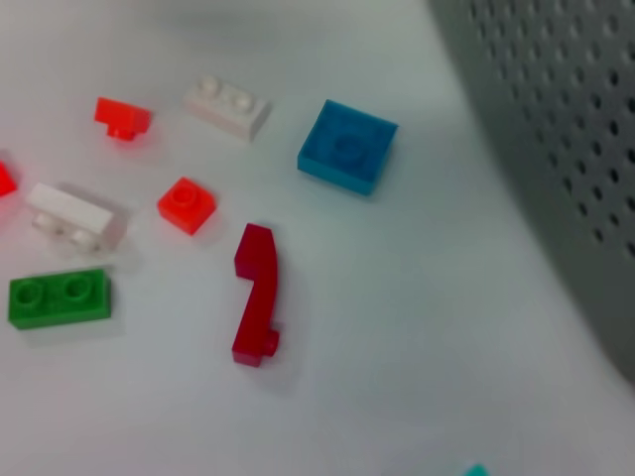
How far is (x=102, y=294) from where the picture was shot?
0.21m

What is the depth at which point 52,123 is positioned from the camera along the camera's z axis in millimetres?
248

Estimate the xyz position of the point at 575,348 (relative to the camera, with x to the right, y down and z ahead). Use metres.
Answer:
(0.091, 0.039, 0.218)

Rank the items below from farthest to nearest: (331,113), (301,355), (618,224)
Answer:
(331,113)
(301,355)
(618,224)

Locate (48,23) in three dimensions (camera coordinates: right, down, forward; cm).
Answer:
(-12.3, -9.7, 27.1)

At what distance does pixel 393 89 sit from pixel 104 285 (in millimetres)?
146

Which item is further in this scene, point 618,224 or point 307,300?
point 307,300

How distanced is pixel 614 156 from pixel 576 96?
23 mm

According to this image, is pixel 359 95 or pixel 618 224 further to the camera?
pixel 359 95

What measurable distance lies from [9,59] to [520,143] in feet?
0.71

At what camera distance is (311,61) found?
0.888 feet

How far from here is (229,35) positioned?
27.4 cm

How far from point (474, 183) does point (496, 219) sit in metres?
0.02

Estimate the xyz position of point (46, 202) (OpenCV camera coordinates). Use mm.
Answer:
(-100, -14, 218)

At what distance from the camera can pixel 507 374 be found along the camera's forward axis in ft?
0.70

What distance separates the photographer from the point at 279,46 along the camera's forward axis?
0.897 feet

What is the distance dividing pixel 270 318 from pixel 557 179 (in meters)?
0.11

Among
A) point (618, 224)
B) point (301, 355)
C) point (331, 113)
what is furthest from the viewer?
point (331, 113)

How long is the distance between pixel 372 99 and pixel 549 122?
0.08m

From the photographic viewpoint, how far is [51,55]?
26.4 cm

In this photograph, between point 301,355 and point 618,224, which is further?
point 301,355

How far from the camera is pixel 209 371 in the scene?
8.18 inches

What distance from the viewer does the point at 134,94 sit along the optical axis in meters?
0.26
